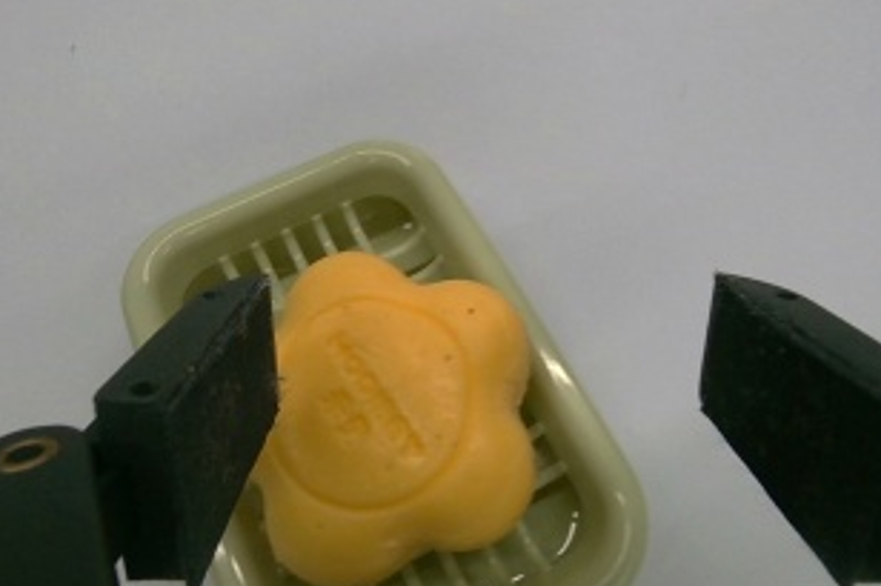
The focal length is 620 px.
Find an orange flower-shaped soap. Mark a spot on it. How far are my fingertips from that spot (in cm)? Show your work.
Where the fingertips would meet: pixel (479, 313), depth ~ 11.2 cm
Orange flower-shaped soap: pixel (396, 461), depth ~ 11.4 cm
Ahead = object depth - fingertip depth = 11.4 - 11.2 = 0.2 cm
Right of the fingertips ~ -1.5 cm
Down from the fingertips ~ 2.8 cm
Straight-line distance = sqrt(ahead**2 + right**2 + down**2) = sqrt(0.2**2 + (-1.5)**2 + 2.8**2) = 3.2 cm
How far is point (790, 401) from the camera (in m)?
0.077
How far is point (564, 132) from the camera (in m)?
0.204
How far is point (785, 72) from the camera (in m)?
0.215
